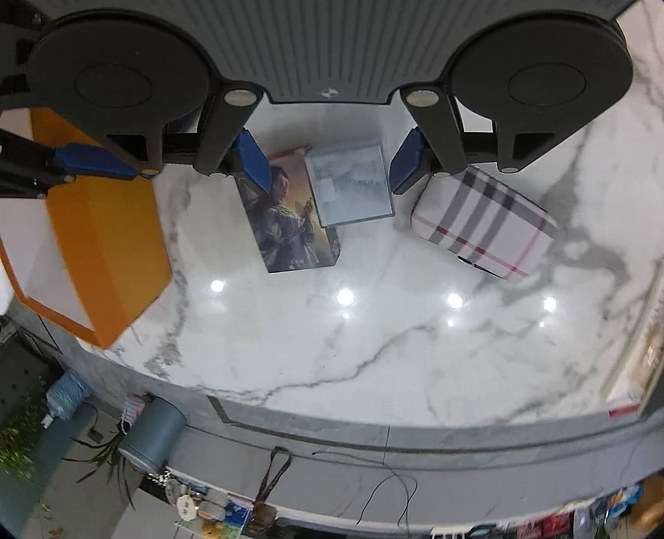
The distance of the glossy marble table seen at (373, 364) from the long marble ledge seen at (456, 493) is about 135.5 cm.
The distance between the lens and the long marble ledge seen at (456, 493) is 106.3 cm.
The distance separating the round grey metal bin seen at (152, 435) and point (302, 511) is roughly 83.6 cm.
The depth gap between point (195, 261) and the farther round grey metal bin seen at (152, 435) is 92.6 cm.
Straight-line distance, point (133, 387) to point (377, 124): 191.3 cm.
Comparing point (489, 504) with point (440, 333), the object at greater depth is point (489, 504).
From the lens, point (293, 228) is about 22.0 cm away.
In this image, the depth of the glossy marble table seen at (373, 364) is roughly 30.8 cm.
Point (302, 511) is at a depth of 107.9 cm.
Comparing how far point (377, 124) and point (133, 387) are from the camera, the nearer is point (377, 124).
